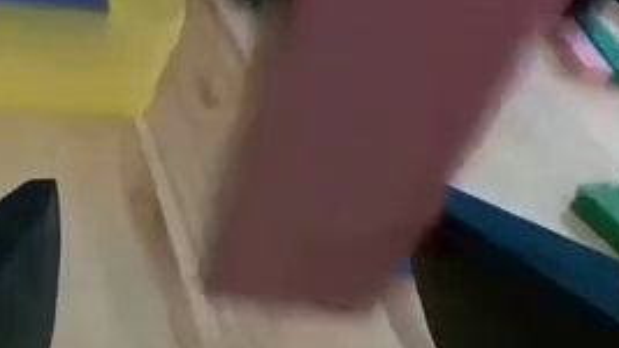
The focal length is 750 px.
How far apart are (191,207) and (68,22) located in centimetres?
10.7

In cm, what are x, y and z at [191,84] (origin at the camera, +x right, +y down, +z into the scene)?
(-7.0, -5.3, 43.8)

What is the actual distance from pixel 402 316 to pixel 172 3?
197mm

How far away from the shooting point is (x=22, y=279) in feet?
0.268

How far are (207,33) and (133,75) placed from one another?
11.7cm

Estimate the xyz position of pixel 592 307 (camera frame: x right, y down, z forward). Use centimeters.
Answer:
(2.5, 1.2, 7.6)

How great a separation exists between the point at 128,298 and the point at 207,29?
23.3 centimetres

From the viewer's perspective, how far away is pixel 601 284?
0.268 ft

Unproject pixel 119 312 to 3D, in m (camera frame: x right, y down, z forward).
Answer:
(-0.078, 0.056, 0.305)

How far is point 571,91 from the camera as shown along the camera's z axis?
0.569 metres

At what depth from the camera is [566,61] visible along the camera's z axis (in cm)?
60.0

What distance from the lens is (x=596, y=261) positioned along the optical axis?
89 millimetres

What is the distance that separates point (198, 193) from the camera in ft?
1.215

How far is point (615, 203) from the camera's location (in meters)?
0.449

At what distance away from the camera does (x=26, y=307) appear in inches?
3.34

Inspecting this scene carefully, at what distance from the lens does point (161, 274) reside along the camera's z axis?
326 mm
